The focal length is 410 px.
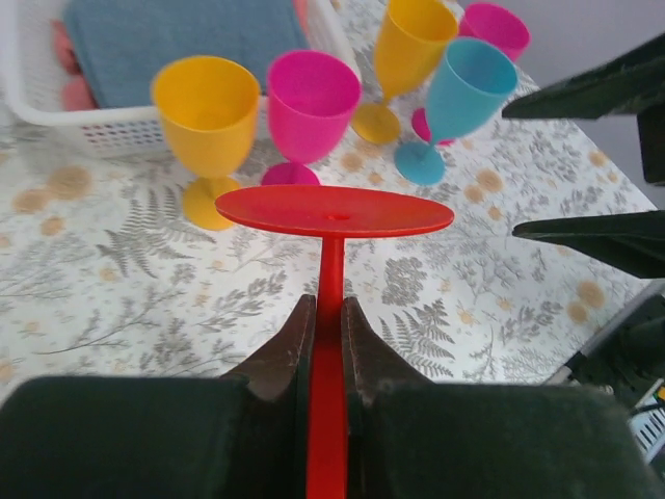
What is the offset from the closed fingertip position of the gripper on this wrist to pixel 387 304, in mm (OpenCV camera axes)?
(63, 37, 313)

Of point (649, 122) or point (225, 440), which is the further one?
point (649, 122)

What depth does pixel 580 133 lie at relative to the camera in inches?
26.60

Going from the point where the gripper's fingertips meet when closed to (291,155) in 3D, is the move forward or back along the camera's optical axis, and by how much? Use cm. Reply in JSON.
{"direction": "forward", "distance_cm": 24.8}

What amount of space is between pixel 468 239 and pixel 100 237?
0.43 m

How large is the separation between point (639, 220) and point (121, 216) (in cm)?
45.2

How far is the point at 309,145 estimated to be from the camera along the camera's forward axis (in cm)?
37.6

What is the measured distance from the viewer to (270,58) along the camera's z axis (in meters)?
0.48

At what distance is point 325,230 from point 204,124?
1.050ft

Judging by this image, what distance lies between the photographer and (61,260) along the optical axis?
15.91 inches

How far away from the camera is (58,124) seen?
1.164ft

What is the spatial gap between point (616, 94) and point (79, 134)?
44.0 centimetres

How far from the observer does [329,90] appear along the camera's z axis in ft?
1.30

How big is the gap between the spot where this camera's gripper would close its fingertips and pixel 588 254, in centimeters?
13.9

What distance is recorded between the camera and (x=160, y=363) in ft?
1.26

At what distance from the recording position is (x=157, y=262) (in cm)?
42.5

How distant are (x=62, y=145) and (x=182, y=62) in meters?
0.23

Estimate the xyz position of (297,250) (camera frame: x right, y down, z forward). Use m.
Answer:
(-0.043, -0.006, 0.466)

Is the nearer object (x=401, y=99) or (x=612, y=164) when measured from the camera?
(x=401, y=99)

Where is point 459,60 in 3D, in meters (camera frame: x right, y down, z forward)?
(0.140, -0.218, 0.451)

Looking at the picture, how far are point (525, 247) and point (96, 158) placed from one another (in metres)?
0.55

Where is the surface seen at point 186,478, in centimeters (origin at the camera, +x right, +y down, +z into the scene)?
(-1.1, 1.7, 3.0)

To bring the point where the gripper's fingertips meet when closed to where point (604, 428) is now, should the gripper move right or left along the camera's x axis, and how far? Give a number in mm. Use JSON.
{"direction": "right", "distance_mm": 26}

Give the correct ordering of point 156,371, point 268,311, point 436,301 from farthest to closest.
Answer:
point 436,301
point 268,311
point 156,371

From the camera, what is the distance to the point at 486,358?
1.509 ft

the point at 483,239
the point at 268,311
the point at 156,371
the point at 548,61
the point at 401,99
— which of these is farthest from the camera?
the point at 548,61
